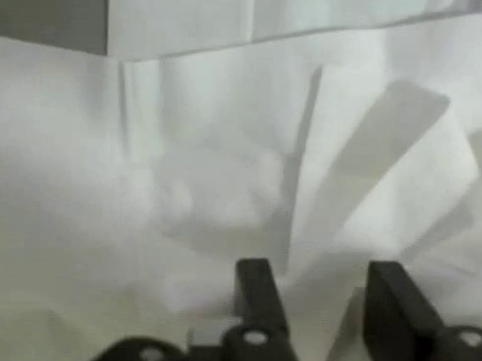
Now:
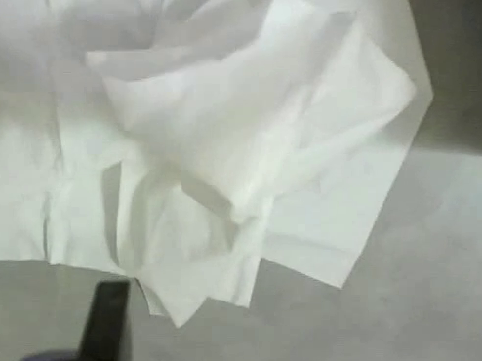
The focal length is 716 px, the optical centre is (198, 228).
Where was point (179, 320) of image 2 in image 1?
out of view
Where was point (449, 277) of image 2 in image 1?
out of view
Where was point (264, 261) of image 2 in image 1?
out of view
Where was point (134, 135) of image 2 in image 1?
out of view
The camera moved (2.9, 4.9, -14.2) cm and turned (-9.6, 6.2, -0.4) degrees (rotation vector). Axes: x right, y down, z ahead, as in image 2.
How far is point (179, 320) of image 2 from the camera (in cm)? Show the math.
Match in image 1: out of view, so can't triangulate
Depth ≈ 39.5 cm
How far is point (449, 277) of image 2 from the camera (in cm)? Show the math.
Match in image 1: out of view, so can't triangulate
Depth ≈ 38.2 cm
